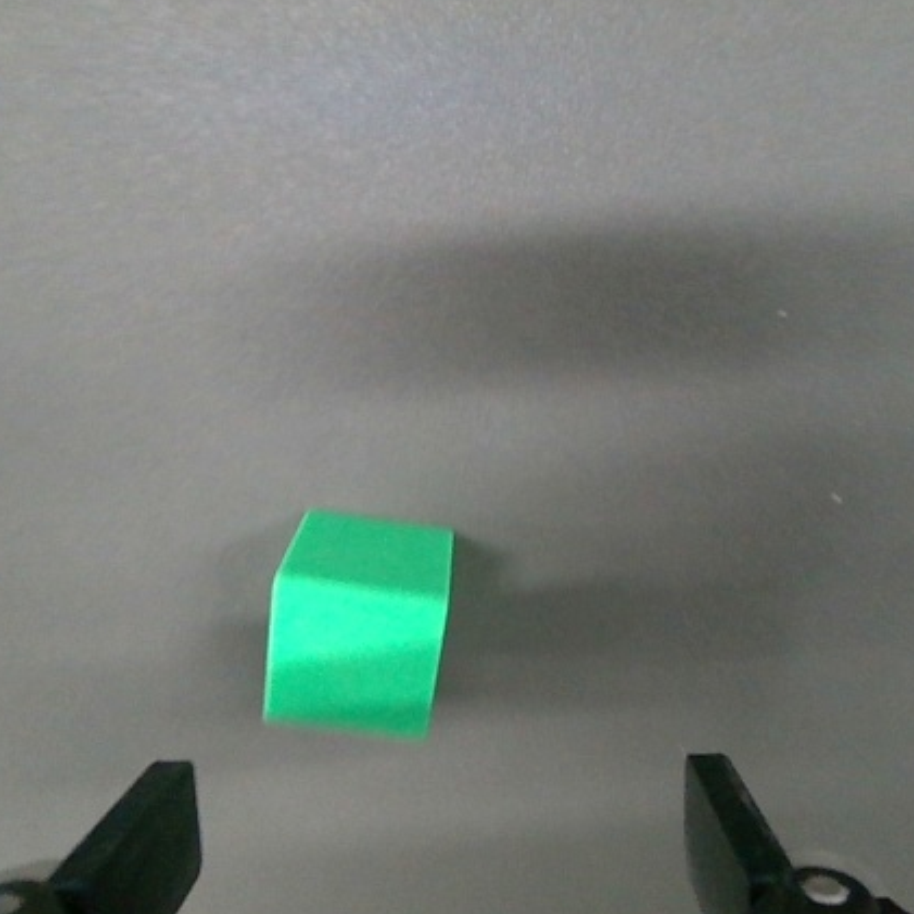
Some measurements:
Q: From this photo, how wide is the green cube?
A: Approximately 1.4 in.
